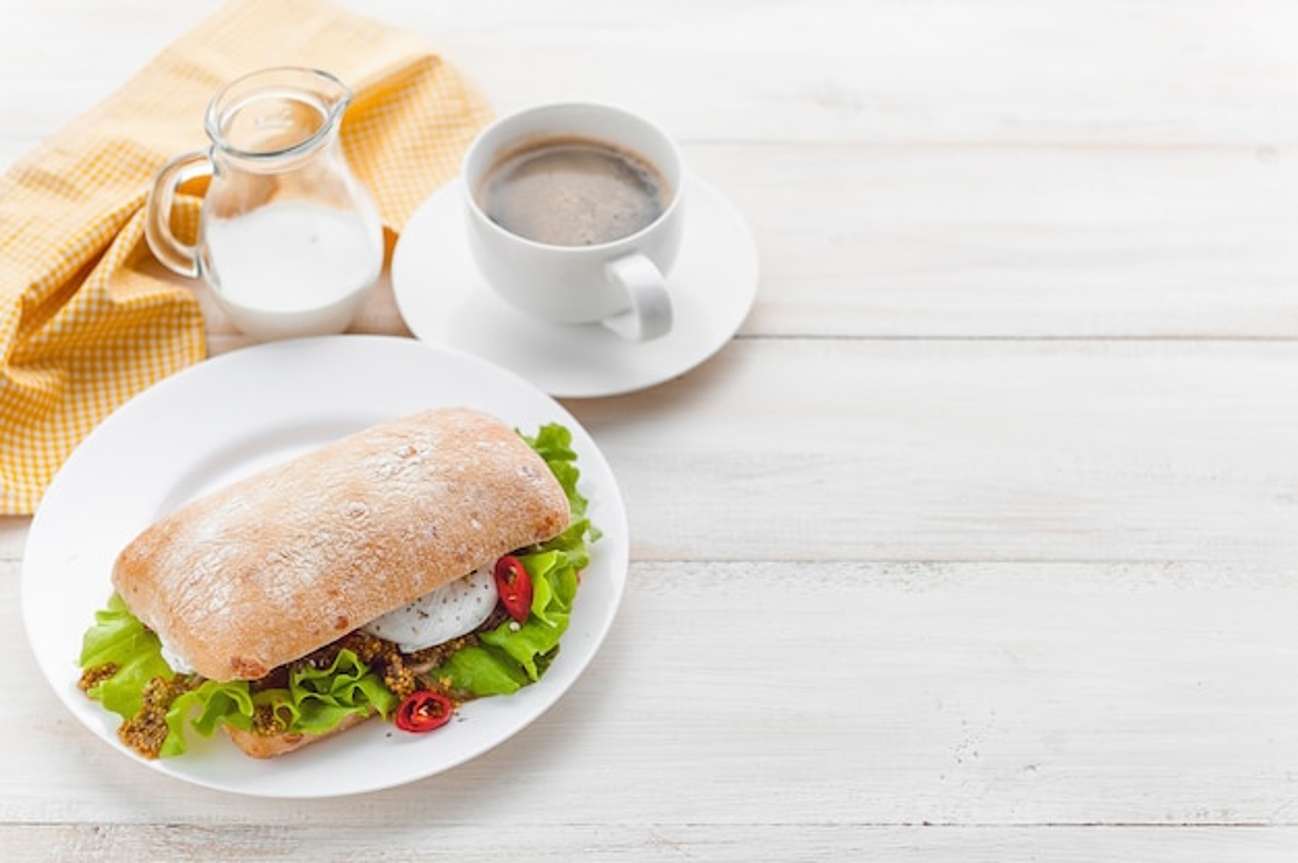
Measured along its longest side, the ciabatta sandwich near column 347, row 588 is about 7.7 inches.
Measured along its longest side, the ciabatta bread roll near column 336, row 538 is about 6.3 inches.
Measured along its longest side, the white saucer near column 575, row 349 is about 6.0 inches.
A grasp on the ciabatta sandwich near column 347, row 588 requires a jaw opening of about 4.2 inches.
